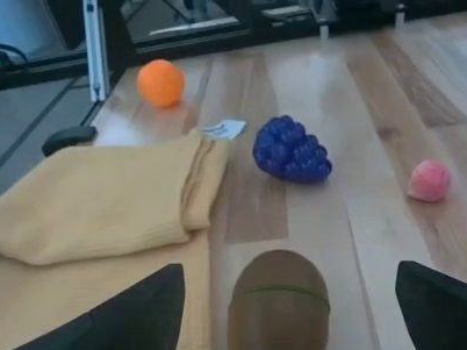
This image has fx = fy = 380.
Which is nearer the right edge of the frame, the small pink fruit at (429, 187) or the brown kiwi?
A: the brown kiwi
B: the small pink fruit
B
Counting the brown kiwi and the small pink fruit at (429, 187), how many lie further left in the image than the small pink fruit at (429, 187): none or one?
A: none
B: one
B
In a depth map from this camera where larger values mean farther, would the brown kiwi have a smaller value than the small pink fruit at (429, 187)?
A: yes
B: no
A
If the photo were a map with north at the top, would the small pink fruit at (429, 187) be north of the brown kiwi?
A: no
B: yes
B
